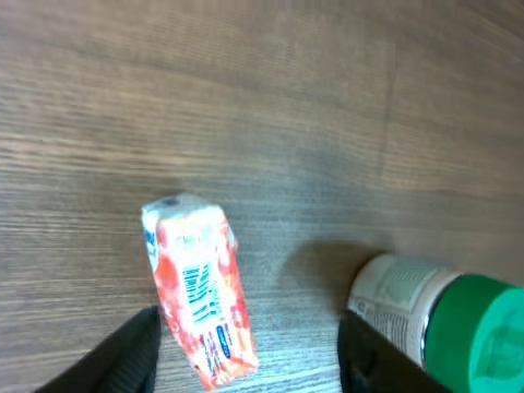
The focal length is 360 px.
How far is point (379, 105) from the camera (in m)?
0.239
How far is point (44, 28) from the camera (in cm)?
15.0
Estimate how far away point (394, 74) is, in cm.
24.4
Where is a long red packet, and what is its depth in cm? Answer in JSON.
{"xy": [190, 239], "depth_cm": 12.3}
